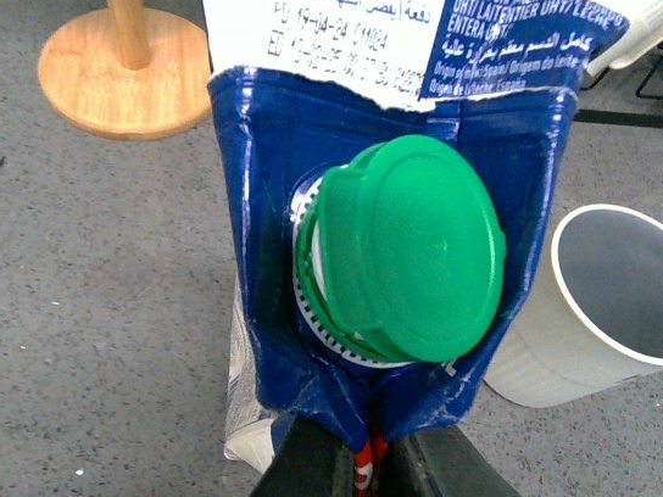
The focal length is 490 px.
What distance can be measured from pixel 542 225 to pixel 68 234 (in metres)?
0.276

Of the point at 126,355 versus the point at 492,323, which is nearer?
the point at 492,323

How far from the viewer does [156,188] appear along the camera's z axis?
310 millimetres

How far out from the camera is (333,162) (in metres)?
0.080

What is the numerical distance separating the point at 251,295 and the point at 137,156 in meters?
0.284

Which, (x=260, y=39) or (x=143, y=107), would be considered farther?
(x=143, y=107)

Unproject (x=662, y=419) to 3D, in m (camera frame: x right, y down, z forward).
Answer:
(0.202, 0.104, 0.298)

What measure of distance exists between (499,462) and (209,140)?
0.273 m

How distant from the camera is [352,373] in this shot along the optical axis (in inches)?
3.19

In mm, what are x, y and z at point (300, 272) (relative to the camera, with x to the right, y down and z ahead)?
(-5, 4, 71)

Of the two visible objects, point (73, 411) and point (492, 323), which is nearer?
point (492, 323)

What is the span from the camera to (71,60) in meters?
0.339

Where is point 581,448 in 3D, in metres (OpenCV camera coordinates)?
(0.143, 0.114, 0.277)

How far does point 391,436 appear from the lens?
7.3 centimetres

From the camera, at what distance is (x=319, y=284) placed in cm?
6.9

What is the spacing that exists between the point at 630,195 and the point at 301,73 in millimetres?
414

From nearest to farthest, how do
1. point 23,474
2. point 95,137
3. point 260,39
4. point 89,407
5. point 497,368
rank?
point 260,39
point 23,474
point 89,407
point 497,368
point 95,137

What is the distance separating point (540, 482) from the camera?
10.24 inches

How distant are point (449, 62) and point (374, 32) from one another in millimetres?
14

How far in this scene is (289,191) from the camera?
0.074 m

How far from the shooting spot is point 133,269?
0.276 m

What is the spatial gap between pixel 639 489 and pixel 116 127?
1.256 ft

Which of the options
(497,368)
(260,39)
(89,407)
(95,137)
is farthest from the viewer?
(95,137)
